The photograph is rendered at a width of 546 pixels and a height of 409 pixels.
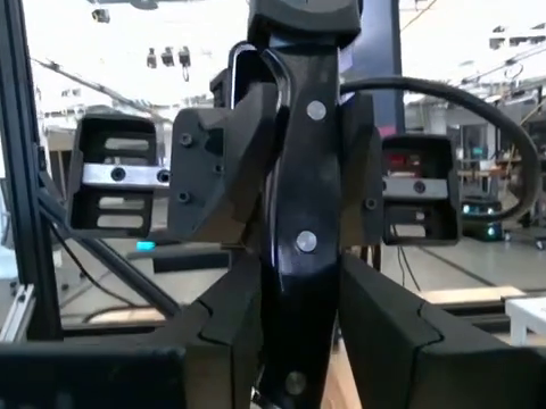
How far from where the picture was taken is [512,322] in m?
0.270

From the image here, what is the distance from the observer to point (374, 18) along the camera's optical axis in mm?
735

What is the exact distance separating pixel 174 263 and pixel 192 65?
3743mm

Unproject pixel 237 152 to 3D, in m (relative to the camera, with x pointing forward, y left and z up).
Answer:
(0.108, 0.010, 0.015)

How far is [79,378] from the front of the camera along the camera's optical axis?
0.036 m

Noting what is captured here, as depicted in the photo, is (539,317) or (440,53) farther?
(440,53)

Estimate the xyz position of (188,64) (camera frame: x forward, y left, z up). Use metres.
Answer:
(4.082, 0.939, 1.553)

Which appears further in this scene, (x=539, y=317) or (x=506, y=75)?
(x=506, y=75)

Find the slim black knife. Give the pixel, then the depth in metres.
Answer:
(305, 216), 0.104 metres

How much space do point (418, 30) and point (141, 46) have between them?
3127 millimetres

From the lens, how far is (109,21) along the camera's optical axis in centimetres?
396.0

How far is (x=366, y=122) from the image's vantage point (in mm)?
107

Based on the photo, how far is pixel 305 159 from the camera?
0.109 m

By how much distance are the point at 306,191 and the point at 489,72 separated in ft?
17.074

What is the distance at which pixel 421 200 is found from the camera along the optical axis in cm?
18.4

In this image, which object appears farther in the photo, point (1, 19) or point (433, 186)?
point (1, 19)

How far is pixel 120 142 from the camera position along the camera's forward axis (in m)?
0.174

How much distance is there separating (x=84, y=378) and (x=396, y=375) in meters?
0.053
